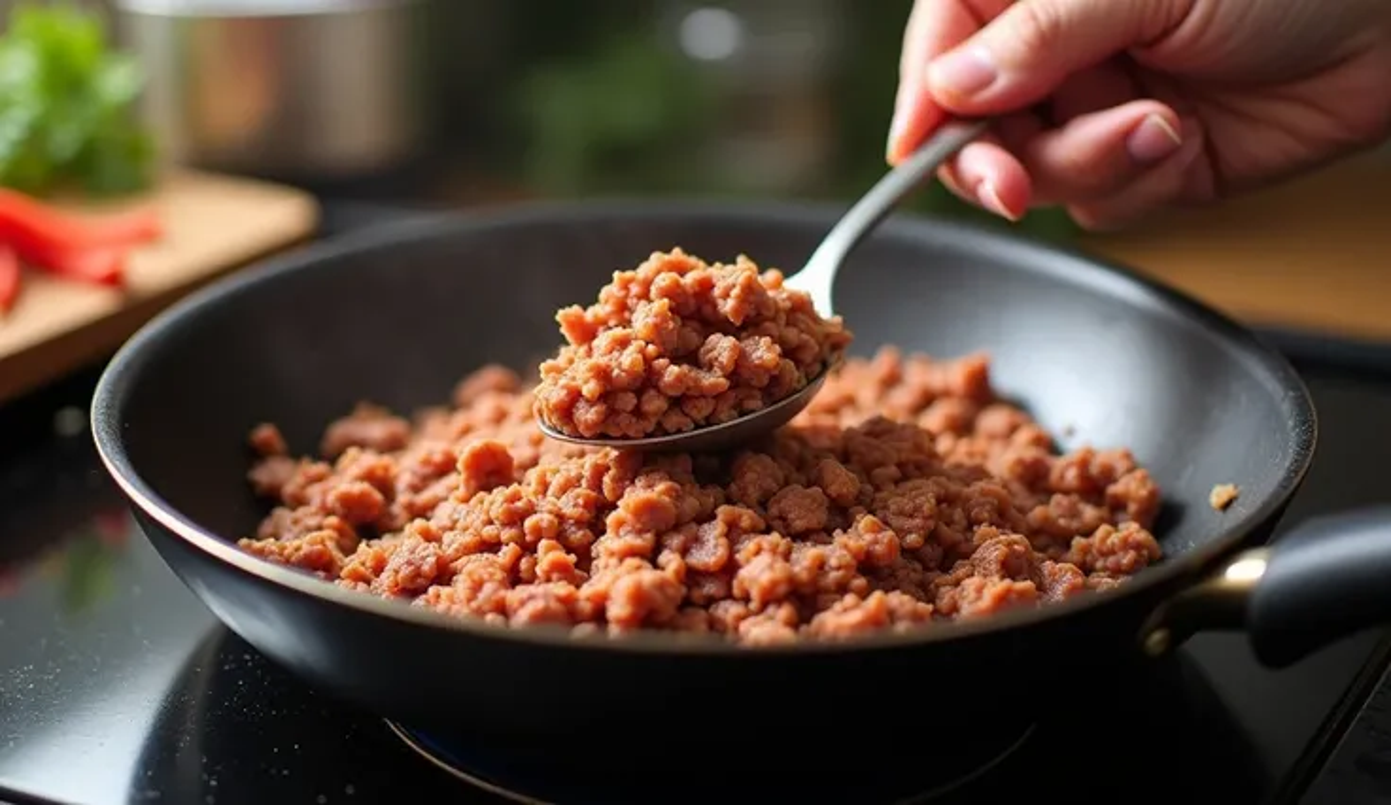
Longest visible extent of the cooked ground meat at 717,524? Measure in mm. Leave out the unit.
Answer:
178
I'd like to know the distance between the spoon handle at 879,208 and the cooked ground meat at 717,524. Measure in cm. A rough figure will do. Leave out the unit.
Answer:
11
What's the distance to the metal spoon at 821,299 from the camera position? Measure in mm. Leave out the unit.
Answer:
520
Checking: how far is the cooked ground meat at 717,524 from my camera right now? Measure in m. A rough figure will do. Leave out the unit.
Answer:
0.45
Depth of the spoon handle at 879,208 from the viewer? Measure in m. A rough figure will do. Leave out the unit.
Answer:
0.53
